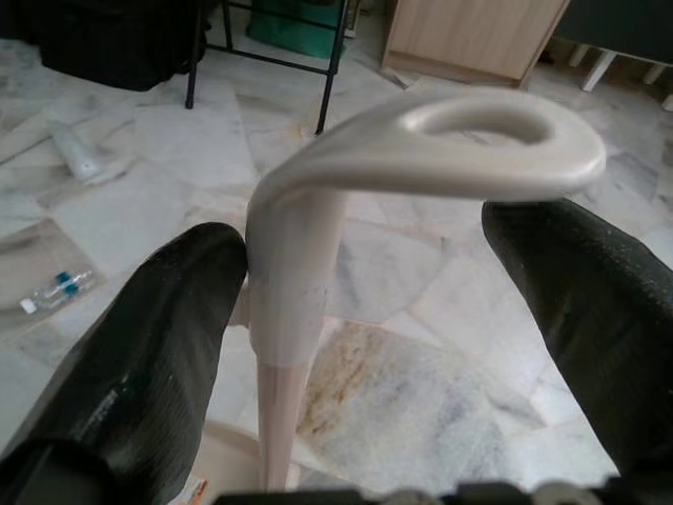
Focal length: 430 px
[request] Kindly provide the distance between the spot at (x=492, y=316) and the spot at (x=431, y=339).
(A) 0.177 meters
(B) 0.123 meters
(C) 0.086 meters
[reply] A
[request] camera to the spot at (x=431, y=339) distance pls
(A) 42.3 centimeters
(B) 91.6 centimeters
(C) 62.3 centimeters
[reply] B
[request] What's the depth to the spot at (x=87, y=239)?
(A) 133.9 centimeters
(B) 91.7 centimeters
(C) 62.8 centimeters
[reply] B
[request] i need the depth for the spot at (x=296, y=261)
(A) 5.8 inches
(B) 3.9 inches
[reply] B
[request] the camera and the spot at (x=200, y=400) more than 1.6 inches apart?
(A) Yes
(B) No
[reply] A
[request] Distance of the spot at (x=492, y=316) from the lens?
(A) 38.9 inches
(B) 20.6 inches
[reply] A
